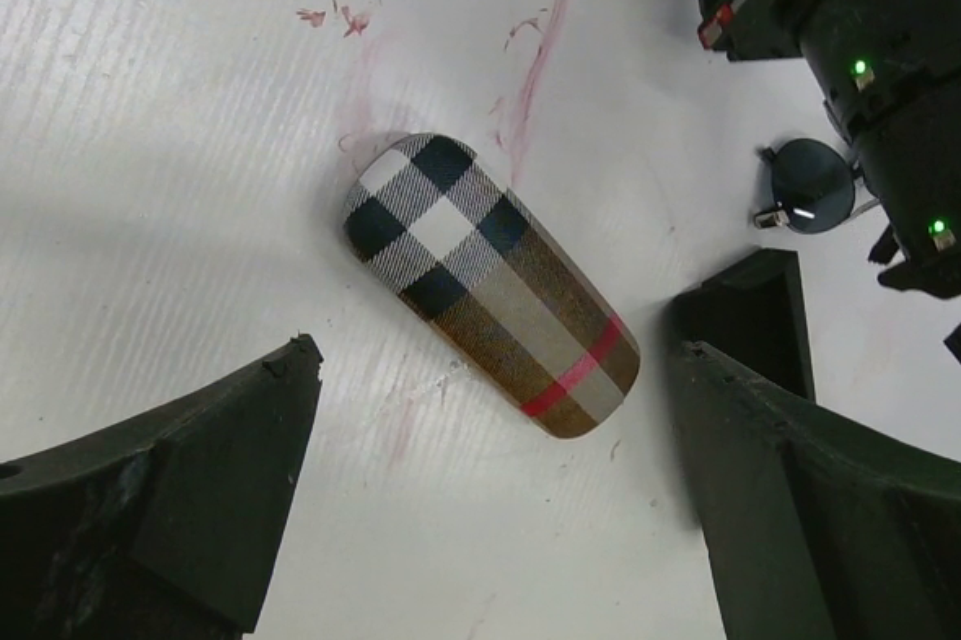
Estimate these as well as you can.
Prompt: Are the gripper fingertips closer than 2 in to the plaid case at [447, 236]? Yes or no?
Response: no

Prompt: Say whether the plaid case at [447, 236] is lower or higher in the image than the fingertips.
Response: higher

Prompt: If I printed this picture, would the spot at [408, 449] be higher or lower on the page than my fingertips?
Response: lower

